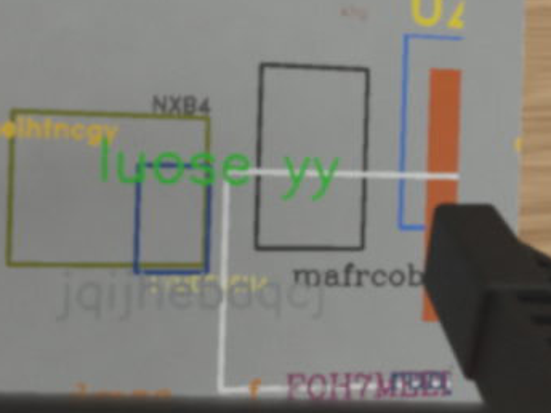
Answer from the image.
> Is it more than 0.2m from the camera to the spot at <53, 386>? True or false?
false
